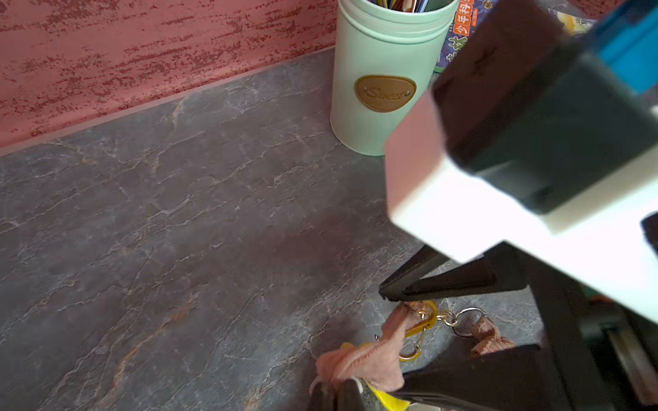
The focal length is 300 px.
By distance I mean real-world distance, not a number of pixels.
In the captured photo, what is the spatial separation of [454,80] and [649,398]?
10.1cm

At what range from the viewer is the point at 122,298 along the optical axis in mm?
278

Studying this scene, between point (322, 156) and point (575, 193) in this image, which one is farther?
point (322, 156)

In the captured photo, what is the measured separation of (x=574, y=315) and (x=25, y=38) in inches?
18.88

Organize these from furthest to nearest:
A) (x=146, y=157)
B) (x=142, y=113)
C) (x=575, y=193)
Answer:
(x=142, y=113) > (x=146, y=157) > (x=575, y=193)

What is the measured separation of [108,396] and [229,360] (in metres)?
0.096

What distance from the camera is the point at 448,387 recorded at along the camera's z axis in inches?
4.68

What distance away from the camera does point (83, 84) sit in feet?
1.218

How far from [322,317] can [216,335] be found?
9.5cm

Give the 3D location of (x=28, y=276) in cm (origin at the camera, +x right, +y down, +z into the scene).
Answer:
(-27.9, 6.2, 28.4)

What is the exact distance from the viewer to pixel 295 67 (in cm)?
43.7

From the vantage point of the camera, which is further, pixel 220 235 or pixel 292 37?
pixel 292 37

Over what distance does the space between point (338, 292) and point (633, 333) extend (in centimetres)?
22.1

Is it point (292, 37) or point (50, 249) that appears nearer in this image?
point (50, 249)

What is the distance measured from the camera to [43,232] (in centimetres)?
30.5

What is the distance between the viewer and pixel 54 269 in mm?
288

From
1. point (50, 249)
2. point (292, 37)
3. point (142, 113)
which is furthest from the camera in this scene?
point (292, 37)

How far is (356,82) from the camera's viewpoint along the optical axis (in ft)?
0.975

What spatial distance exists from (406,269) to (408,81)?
190mm

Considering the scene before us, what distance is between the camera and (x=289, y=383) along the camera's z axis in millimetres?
250

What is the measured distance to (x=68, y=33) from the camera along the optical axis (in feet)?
1.084

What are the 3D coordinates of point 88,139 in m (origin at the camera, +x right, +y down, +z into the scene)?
(-0.278, -0.070, 0.362)

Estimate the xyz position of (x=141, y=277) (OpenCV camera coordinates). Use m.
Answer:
(-0.177, 0.064, 0.288)
